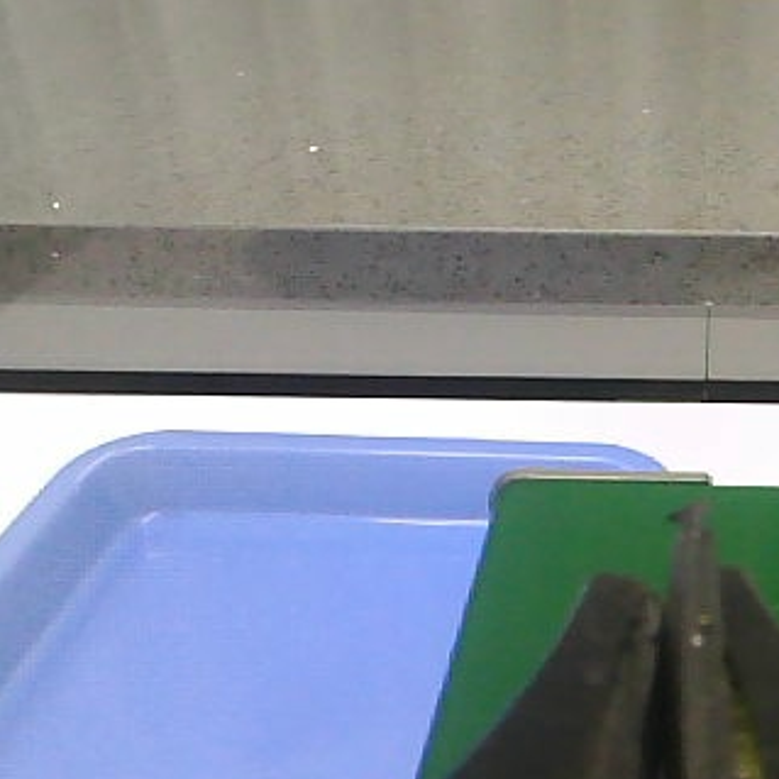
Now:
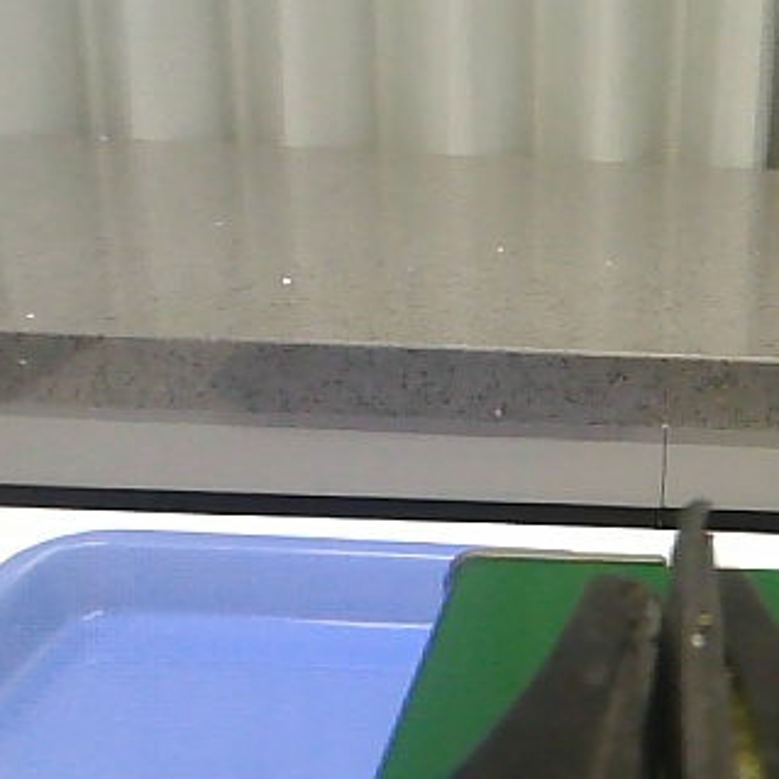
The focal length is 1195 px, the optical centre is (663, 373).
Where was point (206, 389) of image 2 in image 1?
[241, 277]
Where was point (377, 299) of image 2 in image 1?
[407, 167]
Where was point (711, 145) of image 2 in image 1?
out of view
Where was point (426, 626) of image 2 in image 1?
[481, 533]
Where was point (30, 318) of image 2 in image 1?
[57, 207]
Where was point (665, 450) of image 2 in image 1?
[708, 325]
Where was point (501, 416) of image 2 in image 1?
[540, 296]
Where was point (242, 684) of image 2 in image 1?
[300, 592]
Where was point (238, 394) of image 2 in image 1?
[273, 281]
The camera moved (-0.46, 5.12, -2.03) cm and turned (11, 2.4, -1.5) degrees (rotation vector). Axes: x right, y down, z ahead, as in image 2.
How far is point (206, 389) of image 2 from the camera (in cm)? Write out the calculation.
Match in image 1: (241, 277)
Lens distortion: small
Without the rotation = (241, 277) rotated by (-11, -2.4, 1.5) degrees = (182, 496)
Parallax in y = 496 - 389 = 107 px
Pixels from centre = 496 - 373 = 123 px
Depth = (focal length * move down - pixels from centre * move ahead) / parallax = (1195 * 5.12 - 123 * (-2.03)) / 107 = (6118.4 - (-249.69)) / 107 = 6368.09 / 107 = 59.5 cm
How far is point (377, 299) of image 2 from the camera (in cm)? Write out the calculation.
Match in image 1: (407, 167)
Lens distortion: small
Without the rotation = (407, 167) rotated by (-11, -2.4, 1.5) degrees = (361, 390)
Parallax in y = 390 - 299 = 91 px
Pixels from centre = 390 - 373 = 17 px
Depth = (focal length * move down - pixels from centre * move ahead) / parallax = (1195 * 5.12 - 17 * (-2.03)) / 91 = (6118.4 - (-34.51)) / 91 = 6152.91 / 91 = 67.6 cm
